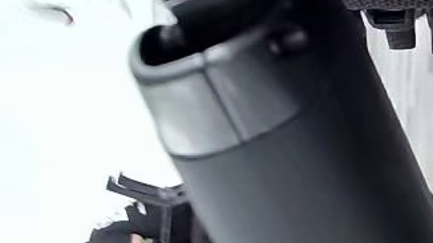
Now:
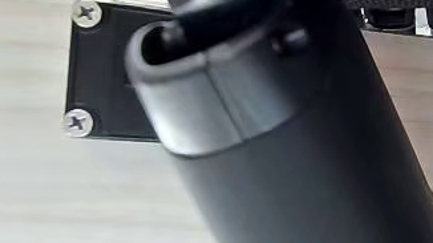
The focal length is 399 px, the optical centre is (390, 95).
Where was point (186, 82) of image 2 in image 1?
on the gripper
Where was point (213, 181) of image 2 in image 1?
on the gripper
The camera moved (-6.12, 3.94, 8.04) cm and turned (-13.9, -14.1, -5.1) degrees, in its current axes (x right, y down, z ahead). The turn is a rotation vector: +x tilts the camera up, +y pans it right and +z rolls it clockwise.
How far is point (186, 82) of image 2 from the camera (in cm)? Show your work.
Match in image 1: it moves with the camera, so can't triangulate
Depth by eye ≈ 4.6 cm
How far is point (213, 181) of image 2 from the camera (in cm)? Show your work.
Match in image 1: it moves with the camera, so can't triangulate
Depth by eye ≈ 5.2 cm
